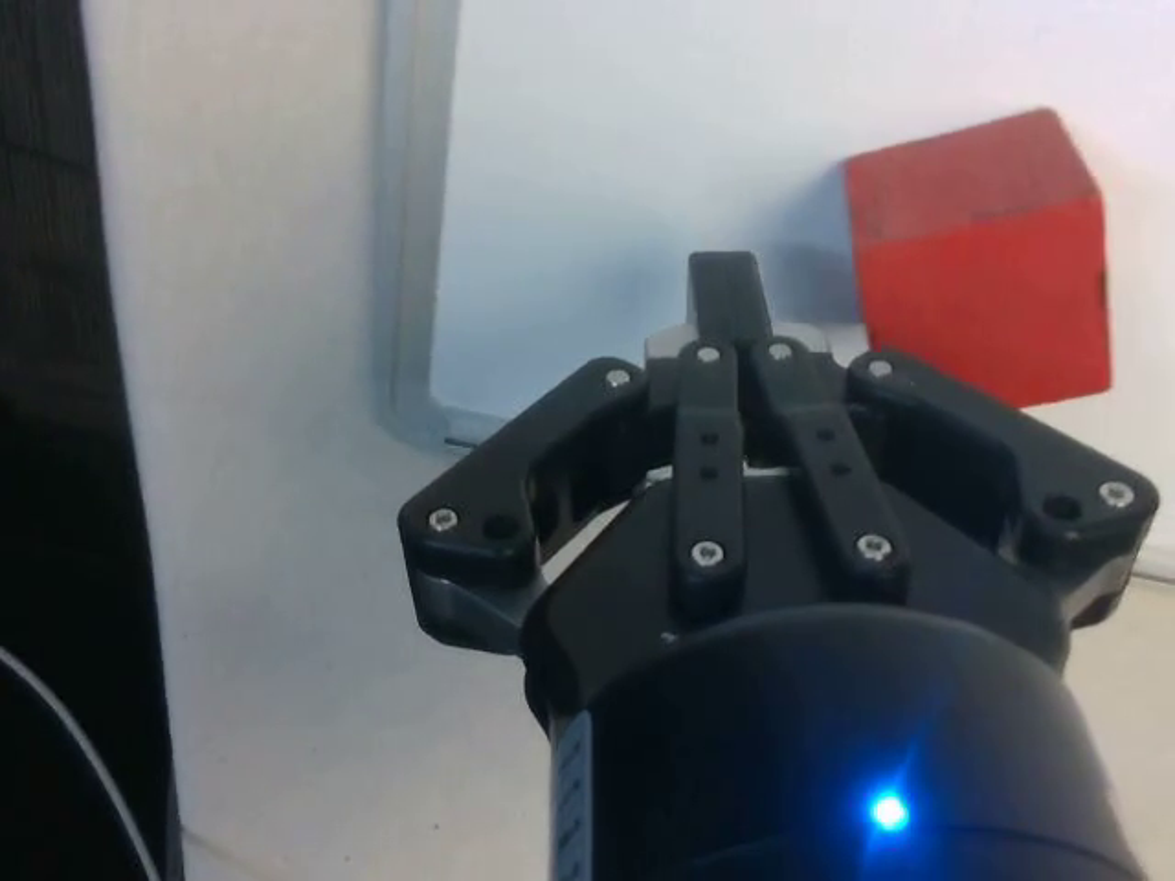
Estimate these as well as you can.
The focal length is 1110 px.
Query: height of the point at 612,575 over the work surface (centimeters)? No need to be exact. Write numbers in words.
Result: seventeen centimetres
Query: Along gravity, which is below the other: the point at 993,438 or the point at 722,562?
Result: the point at 993,438
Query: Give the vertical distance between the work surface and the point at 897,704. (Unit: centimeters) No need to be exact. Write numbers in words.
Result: twenty centimetres
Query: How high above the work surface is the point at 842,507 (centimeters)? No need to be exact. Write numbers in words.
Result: sixteen centimetres
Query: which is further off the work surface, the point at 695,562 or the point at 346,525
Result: the point at 695,562
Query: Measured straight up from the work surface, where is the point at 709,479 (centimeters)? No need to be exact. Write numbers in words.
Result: fifteen centimetres
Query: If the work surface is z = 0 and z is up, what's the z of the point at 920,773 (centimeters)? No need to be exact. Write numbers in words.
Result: twenty-one centimetres
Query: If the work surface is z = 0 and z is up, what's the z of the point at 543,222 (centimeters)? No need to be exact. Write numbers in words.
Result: zero centimetres
